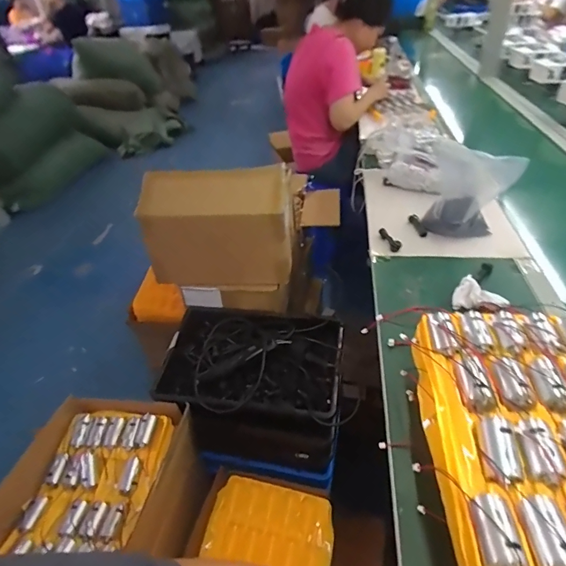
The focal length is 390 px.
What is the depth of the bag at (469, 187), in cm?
89.4
